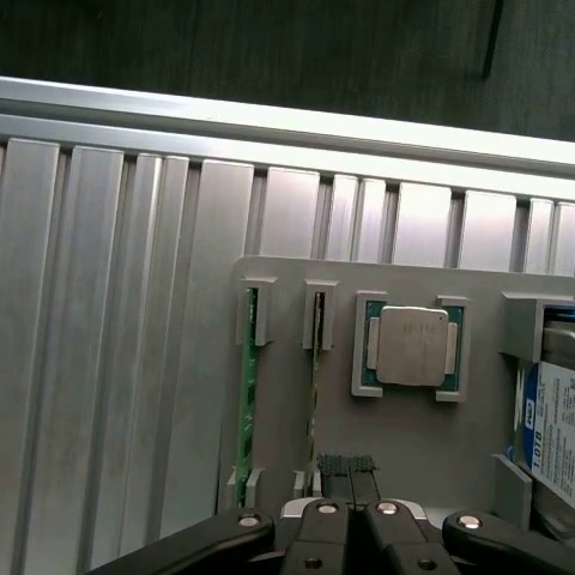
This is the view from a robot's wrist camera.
**Does the square silver processor at (413, 332) measure wider than 6.1 cm across? Yes or no?**
no

